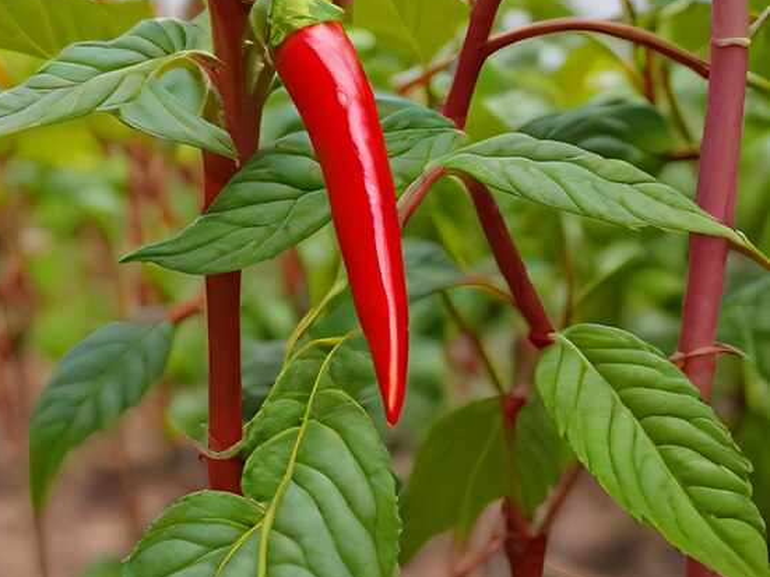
Prompt: Can you tell me which is farther away, the plant branch located at (601, 30) or the red chili pepper located at (347, 166)?
Response: The plant branch.

Prompt: What depth does the camera see the green leaf located at (289, 196) at? Roughly is fine.
Response: 12 inches.

Prompt: How far off is the red chili pepper located at (347, 166) from the surface at (368, 530)? Roughly is fine.
Response: 3 inches.

Prompt: How far does the camera sit from the surface at (368, 530)? Roughly is fine.
Response: 11 inches.

Prompt: Quick one: depth of the surface at (611, 179)? Roughly is fine.
Response: 11 inches.

Prompt: Calculate the distance from the green leaf located at (289, 196) to the plant branch located at (601, 30). Roughly is fine.
Response: 4 inches.

Prompt: Need the closer of the thin red branch located at (495, 2) and the surface at (62, 85) to the camera.
Response: The surface at (62, 85).

